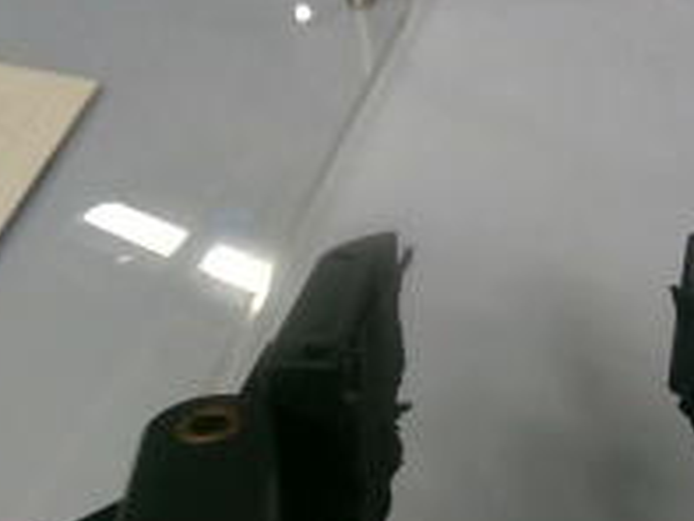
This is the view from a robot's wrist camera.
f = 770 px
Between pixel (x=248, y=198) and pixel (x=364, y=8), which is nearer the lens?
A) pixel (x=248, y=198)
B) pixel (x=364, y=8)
A
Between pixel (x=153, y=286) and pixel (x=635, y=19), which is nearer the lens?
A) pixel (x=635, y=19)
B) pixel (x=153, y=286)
B
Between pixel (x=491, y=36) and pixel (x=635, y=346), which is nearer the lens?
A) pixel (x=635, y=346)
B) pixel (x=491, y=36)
A
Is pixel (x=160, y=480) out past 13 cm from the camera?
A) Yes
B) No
B
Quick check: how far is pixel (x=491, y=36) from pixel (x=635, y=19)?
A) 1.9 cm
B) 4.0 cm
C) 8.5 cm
B
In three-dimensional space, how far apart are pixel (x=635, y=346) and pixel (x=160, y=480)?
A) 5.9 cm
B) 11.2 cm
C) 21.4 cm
B
